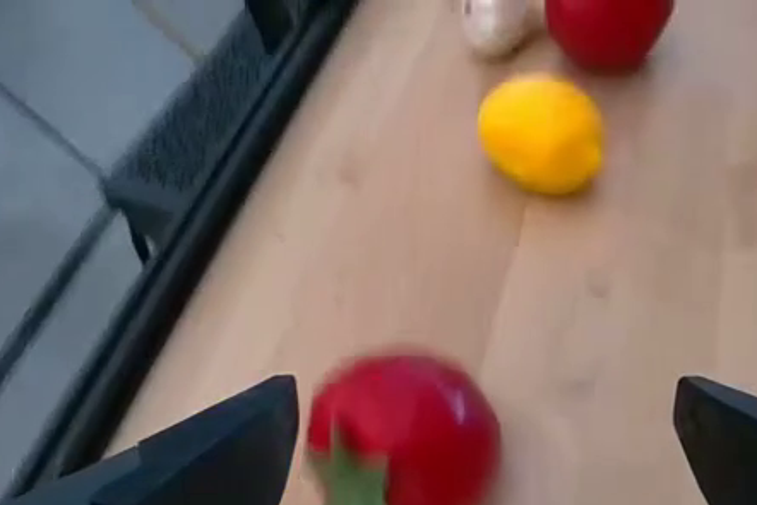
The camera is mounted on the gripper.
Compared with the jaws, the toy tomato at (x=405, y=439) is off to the left.
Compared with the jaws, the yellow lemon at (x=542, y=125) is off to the right.
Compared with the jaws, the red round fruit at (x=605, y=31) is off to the right.
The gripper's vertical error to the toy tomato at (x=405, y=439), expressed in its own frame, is 3.7 centimetres down.
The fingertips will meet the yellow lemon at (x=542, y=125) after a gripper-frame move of 3.5 centimetres right, 5.0 centimetres up and 17.1 centimetres forward.
